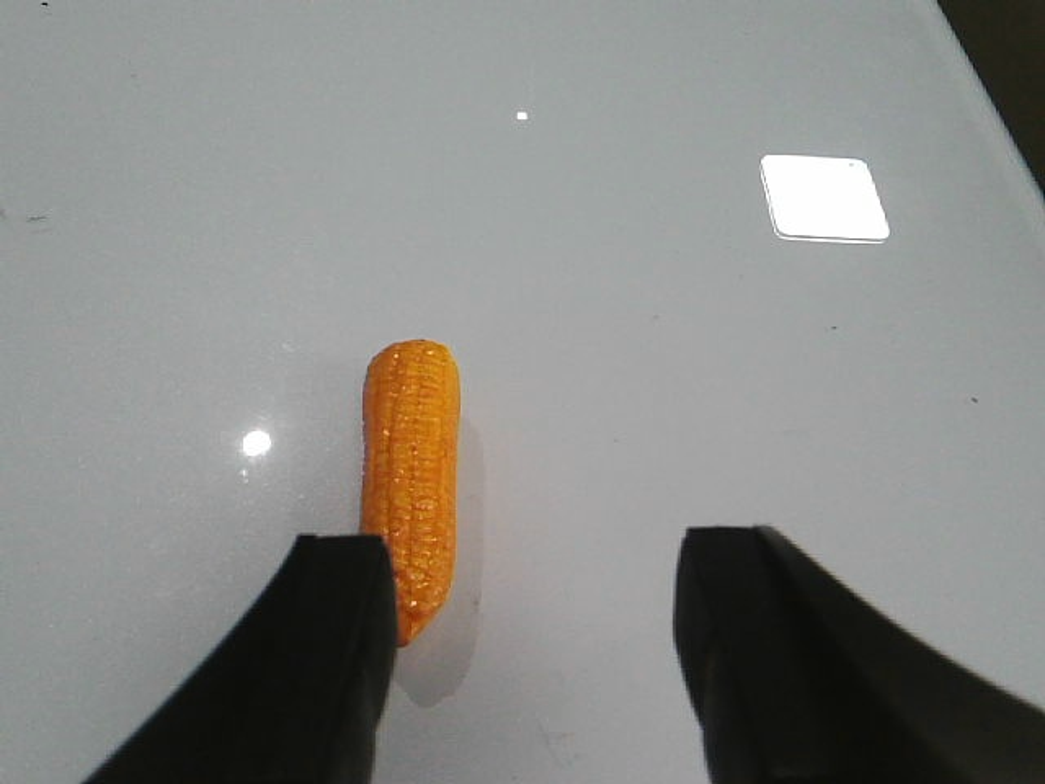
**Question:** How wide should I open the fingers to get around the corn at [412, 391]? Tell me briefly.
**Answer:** That'd be about 1.5 in.

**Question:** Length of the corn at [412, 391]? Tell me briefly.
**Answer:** It measures roughly 5.1 in.

